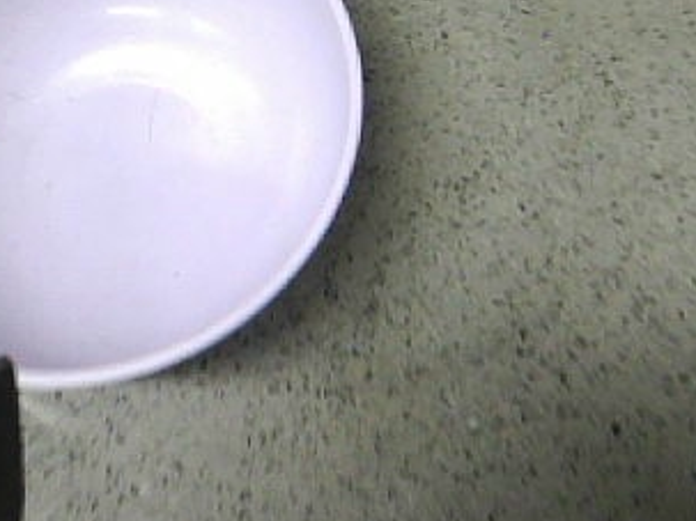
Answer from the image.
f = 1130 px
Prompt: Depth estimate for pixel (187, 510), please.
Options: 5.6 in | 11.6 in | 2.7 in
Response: 11.6 in

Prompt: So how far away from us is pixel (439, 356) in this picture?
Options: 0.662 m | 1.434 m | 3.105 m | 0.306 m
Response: 0.306 m

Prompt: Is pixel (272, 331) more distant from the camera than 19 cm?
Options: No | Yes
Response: Yes

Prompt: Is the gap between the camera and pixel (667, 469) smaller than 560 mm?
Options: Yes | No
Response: Yes

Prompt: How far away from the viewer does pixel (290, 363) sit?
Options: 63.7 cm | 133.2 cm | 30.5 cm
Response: 30.5 cm

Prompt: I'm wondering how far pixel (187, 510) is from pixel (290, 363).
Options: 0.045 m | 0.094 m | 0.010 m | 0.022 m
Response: 0.045 m

